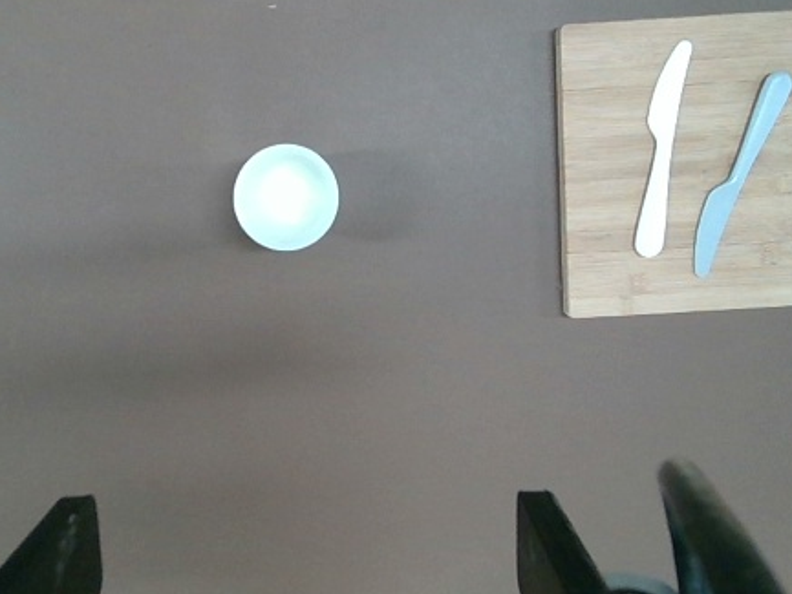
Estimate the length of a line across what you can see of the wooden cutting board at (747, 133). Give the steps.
Real size ≈ 23.5 cm
Edges: (741, 15), (757, 305)
Apparent size = √((757 - 741)² + (305 - 15)²) = 290 px
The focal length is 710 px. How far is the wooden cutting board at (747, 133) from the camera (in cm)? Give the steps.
Distance from the camera = focal length × real size / apparent size = 710 × 23.5 / 290 = 57.5 cm
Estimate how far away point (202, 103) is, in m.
0.583
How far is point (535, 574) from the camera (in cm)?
13.5
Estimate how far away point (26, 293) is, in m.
0.602
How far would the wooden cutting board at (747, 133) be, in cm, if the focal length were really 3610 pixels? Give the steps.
Distance from the camera = focal length × real size / apparent size = 3610 × 23.5 / 290 = 292.5 cm
